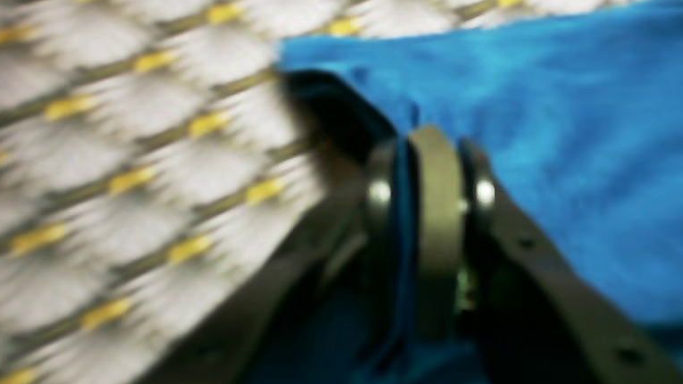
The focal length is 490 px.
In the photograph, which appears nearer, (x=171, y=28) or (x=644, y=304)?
(x=644, y=304)

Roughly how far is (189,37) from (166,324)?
9.2 cm

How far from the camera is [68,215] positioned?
0.157 meters

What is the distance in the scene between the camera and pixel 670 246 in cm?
13.5

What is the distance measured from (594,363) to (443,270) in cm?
3.8

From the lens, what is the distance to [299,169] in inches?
6.28

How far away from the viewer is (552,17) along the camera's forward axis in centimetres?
15.9

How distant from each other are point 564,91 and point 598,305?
104 millimetres

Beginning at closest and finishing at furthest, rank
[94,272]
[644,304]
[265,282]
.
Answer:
[265,282], [644,304], [94,272]

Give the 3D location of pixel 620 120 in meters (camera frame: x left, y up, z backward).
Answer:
(-0.092, 0.024, -0.148)

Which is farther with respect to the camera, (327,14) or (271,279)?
(327,14)

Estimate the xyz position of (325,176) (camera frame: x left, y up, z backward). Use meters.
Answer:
(0.004, 0.005, -0.159)

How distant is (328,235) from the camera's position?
0.088 meters

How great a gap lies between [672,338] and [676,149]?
61 mm

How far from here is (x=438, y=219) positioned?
9.2 centimetres

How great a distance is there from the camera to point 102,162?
160 millimetres

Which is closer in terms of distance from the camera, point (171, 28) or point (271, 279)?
point (271, 279)

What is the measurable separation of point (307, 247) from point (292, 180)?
2.94 inches

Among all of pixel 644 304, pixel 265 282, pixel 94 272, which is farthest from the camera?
pixel 94 272

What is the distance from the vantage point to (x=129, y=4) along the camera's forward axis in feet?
0.564

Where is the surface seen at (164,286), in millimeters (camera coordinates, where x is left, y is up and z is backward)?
(51, -28, -152)

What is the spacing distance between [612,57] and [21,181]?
7.49 inches

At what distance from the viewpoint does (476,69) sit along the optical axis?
0.150 metres
